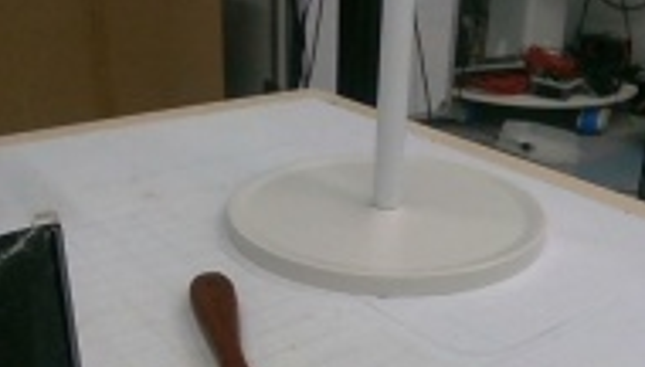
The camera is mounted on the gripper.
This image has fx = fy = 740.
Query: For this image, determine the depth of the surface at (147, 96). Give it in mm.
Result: 2091 millimeters
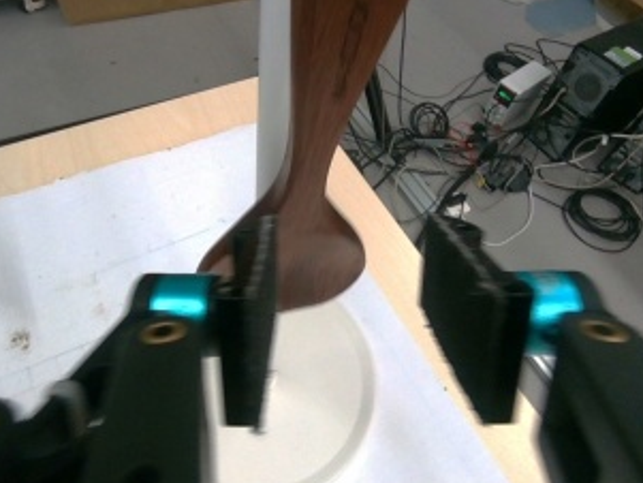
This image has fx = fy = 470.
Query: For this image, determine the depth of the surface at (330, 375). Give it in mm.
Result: 423 millimeters
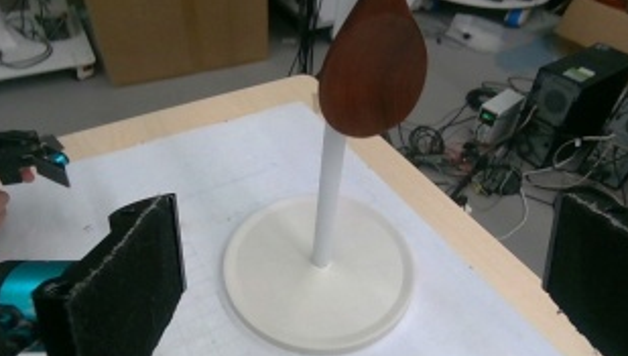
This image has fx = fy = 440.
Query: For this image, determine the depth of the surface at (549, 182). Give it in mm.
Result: 1614 millimeters
